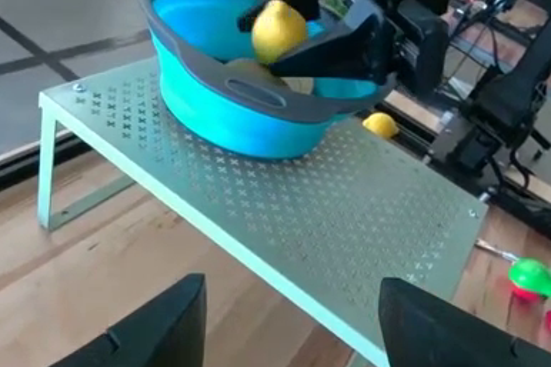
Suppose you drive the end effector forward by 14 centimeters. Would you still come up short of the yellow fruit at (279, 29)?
yes

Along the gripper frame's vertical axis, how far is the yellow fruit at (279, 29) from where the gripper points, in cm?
up: 7.2 centimeters

